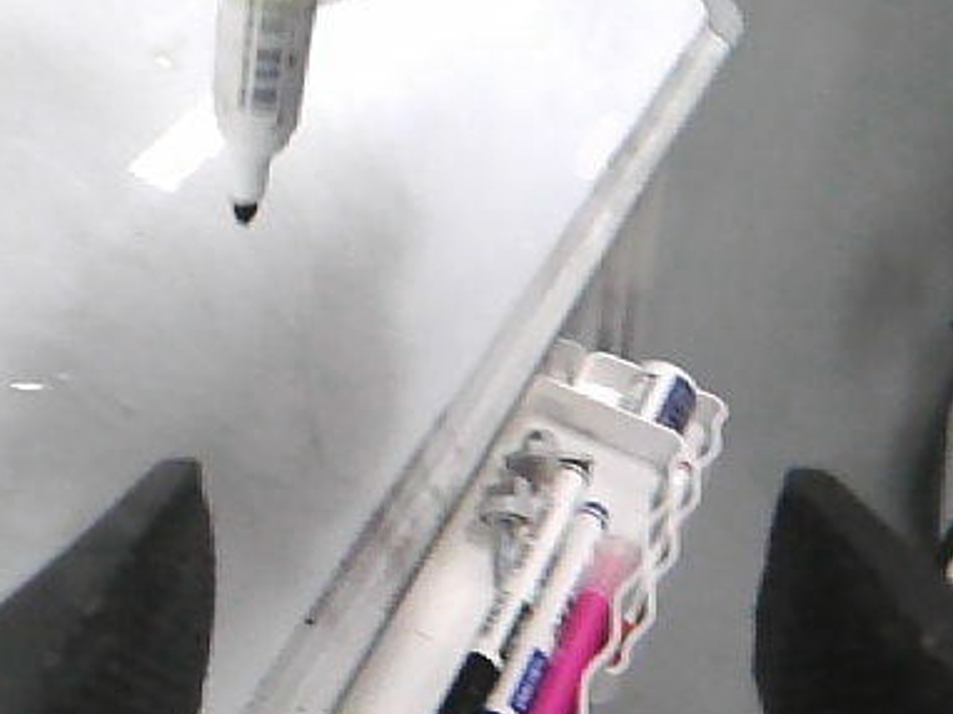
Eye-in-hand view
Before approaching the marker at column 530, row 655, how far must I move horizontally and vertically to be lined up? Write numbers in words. Right two centimetres, down twenty-seven centimetres.
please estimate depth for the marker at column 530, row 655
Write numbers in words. Forty-nine centimetres.
